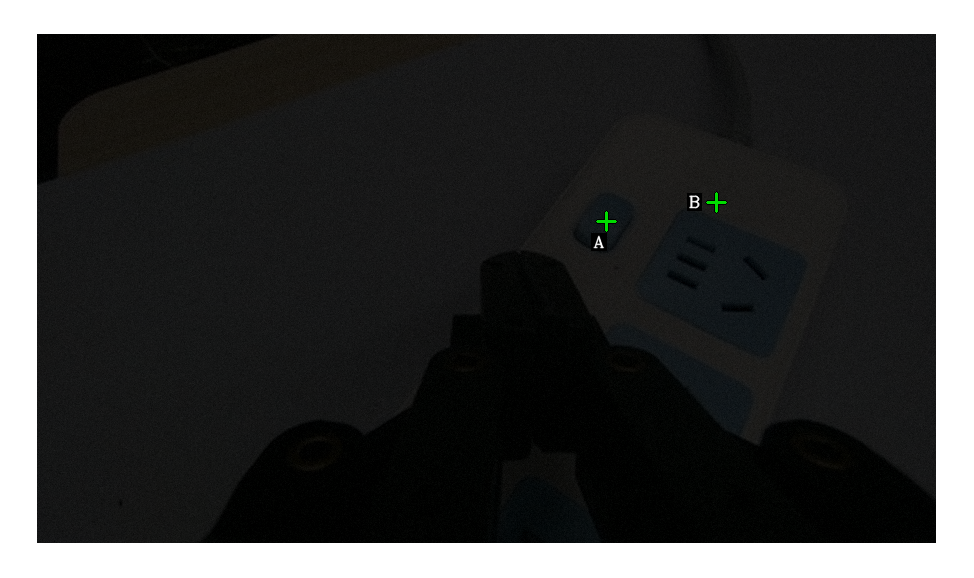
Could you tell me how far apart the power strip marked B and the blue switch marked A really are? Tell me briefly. Looks like 3.2 centimeters.
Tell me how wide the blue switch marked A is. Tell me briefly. Somewhere near 1.1 centimeters.
